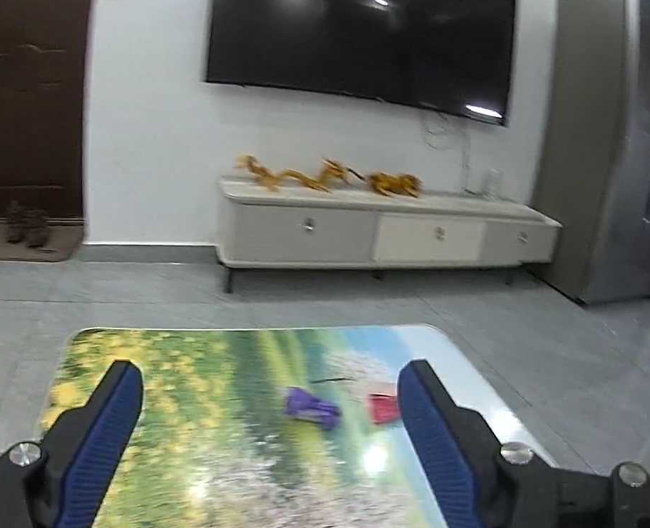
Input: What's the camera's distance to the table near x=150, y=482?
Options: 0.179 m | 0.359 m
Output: 0.359 m
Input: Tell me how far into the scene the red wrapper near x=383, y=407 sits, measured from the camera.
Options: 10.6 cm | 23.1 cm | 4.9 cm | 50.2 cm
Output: 50.2 cm
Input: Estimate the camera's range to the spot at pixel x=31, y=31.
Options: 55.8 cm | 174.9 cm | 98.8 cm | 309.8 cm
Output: 174.9 cm
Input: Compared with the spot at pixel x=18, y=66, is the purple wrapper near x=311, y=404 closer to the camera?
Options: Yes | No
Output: Yes
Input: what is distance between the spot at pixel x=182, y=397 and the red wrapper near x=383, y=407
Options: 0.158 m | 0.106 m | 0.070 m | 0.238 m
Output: 0.238 m
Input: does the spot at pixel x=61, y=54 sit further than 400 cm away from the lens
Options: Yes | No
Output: No
